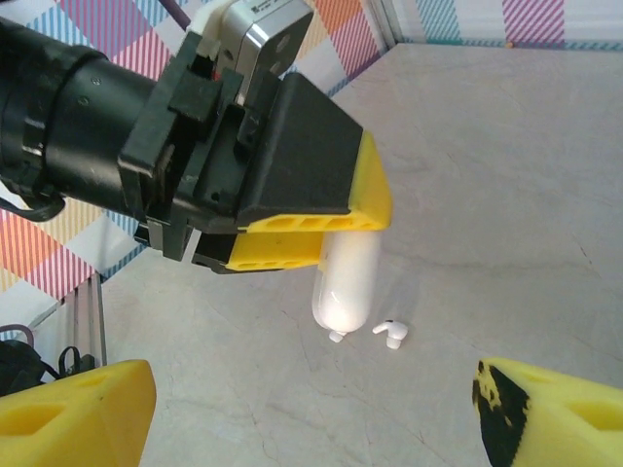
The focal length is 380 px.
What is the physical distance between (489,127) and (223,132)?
411 mm

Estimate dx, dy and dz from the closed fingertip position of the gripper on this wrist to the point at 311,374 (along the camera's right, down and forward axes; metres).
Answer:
(0.002, 0.091, 0.253)

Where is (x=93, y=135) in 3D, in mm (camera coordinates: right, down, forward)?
(-73, -34, 130)

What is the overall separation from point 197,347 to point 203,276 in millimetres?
115

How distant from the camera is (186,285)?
532 millimetres

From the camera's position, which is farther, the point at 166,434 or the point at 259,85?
the point at 166,434

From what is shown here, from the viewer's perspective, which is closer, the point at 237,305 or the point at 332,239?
the point at 332,239

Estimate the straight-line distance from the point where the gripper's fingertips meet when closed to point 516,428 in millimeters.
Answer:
44

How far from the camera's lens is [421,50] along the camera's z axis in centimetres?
66.6

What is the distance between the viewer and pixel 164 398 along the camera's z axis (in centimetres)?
41.1

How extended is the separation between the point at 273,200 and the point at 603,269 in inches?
11.31

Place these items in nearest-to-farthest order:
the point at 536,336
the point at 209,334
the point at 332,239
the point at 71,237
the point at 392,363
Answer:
the point at 332,239 < the point at 536,336 < the point at 392,363 < the point at 209,334 < the point at 71,237

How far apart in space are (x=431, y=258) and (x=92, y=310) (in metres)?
0.53

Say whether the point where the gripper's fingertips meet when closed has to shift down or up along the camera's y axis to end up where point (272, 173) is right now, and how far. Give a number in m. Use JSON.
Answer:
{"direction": "up", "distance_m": 0.055}

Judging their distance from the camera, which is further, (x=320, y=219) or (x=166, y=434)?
(x=166, y=434)

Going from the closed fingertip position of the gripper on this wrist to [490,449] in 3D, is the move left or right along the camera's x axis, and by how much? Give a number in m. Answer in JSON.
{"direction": "right", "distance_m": 0.040}

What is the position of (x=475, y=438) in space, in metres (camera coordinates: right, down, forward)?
(0.113, 0.136, 0.253)

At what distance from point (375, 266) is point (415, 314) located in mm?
193

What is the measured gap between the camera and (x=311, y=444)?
303 mm

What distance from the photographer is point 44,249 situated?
640mm

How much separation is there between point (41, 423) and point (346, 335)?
0.992ft

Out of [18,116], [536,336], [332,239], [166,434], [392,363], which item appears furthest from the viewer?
[166,434]

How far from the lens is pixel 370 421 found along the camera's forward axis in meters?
0.29

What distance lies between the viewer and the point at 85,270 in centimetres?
68.7

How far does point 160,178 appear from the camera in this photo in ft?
0.38

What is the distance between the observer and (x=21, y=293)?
25.66 inches

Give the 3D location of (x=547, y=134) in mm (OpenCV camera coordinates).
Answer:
(253, -105, 399)
